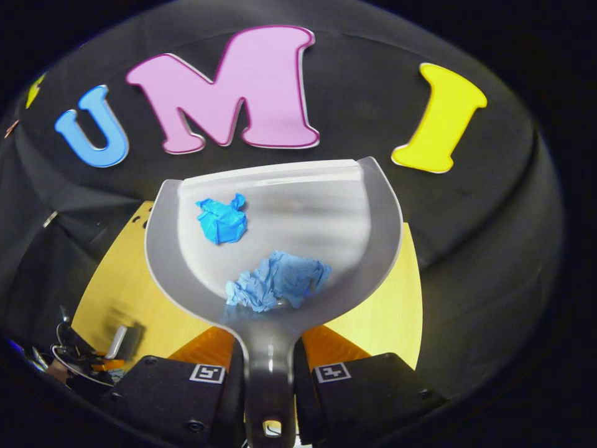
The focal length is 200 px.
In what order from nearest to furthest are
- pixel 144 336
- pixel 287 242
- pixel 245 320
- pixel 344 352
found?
pixel 344 352 → pixel 245 320 → pixel 287 242 → pixel 144 336

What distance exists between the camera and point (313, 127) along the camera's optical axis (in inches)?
12.32

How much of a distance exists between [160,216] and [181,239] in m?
0.032

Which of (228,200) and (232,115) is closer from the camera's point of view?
(228,200)

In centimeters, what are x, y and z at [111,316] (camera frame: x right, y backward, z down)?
(-46.2, -27.6, 27.2)

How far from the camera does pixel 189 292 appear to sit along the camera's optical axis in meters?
0.122

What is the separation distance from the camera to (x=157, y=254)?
0.411 ft

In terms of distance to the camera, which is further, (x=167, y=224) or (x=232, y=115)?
(x=232, y=115)

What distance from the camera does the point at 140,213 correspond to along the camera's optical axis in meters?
0.521

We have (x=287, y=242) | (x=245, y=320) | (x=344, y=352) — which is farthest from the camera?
(x=287, y=242)

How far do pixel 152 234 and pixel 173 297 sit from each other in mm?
65

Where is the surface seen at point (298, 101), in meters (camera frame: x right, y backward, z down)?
(0.010, -0.264, -0.222)

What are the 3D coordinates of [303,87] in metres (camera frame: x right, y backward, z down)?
(0.020, -0.237, -0.236)

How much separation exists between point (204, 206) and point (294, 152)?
26.3cm

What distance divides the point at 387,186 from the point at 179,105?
34.6 cm

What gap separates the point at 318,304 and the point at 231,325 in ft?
0.204

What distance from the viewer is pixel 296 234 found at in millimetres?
162

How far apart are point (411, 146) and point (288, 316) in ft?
1.248

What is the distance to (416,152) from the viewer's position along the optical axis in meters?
0.320

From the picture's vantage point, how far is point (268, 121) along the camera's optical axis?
0.991 ft

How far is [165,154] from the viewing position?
0.340m

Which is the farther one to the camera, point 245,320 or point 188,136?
point 188,136

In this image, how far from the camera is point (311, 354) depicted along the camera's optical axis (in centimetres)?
8.3
